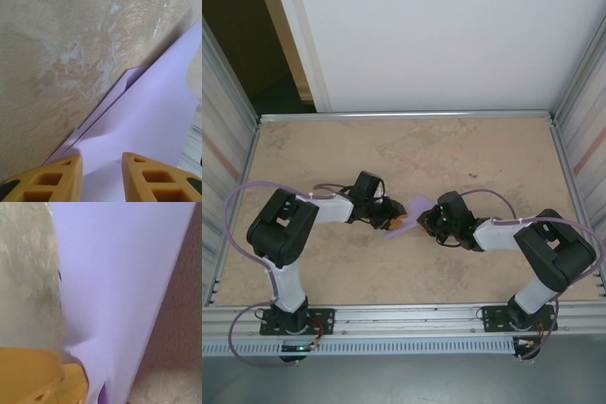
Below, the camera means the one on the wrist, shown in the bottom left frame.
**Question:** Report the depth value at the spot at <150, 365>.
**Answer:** ~0.113 metres

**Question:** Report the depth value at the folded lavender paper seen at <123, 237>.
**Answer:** ~0.111 metres

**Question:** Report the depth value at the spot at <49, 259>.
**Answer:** ~0.156 metres

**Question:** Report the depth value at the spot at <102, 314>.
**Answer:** ~0.133 metres

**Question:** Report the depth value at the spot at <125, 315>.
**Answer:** ~0.120 metres

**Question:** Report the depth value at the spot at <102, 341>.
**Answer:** ~0.138 metres

